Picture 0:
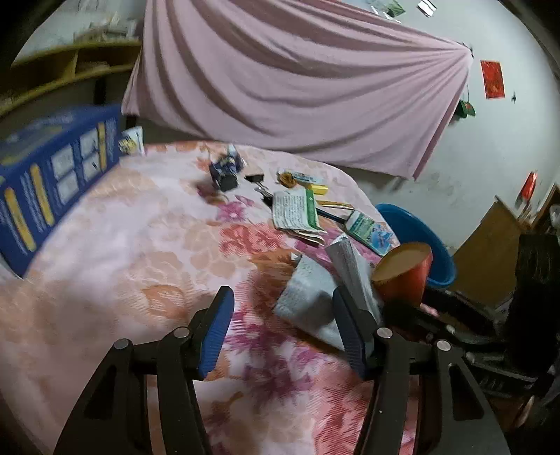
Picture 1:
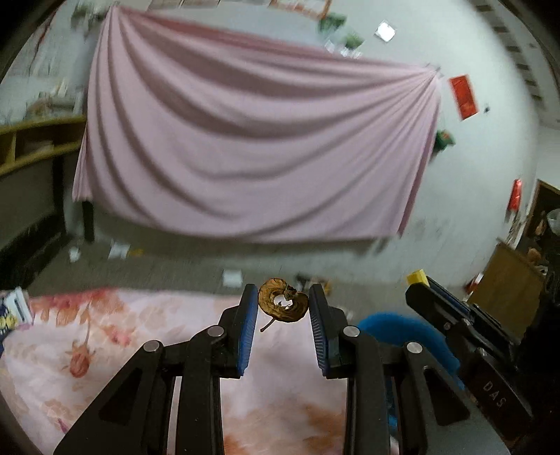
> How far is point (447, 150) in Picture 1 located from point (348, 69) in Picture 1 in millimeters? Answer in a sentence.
The real-world distance between point (447, 150) in Picture 1 and point (348, 69) in Picture 1 is approximately 874 mm.
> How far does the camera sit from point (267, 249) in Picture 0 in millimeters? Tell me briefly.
Point (267, 249) in Picture 0 sits 190 mm from the camera.
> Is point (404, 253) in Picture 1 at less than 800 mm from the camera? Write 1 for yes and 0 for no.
0
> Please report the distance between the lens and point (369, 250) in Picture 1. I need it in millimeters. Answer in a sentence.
The photo places point (369, 250) in Picture 1 at a depth of 1259 mm.
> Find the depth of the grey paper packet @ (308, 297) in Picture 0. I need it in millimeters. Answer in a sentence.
Seen from the camera, the grey paper packet @ (308, 297) in Picture 0 lies at a depth of 130 mm.
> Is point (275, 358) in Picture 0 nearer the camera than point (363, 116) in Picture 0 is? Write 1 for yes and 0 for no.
1
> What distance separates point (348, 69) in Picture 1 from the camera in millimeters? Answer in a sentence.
The camera's distance to point (348, 69) in Picture 1 comes out to 745 mm.
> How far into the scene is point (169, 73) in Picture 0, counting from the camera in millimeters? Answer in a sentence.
The camera sees point (169, 73) in Picture 0 at a depth of 697 mm.
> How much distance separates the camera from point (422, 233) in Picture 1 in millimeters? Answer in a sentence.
Relative to the camera, point (422, 233) in Picture 1 sits at a depth of 1278 mm.
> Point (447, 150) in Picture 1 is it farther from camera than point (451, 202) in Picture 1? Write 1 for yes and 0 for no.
0
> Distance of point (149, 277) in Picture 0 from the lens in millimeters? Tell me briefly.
Point (149, 277) in Picture 0 sits 130 mm from the camera.
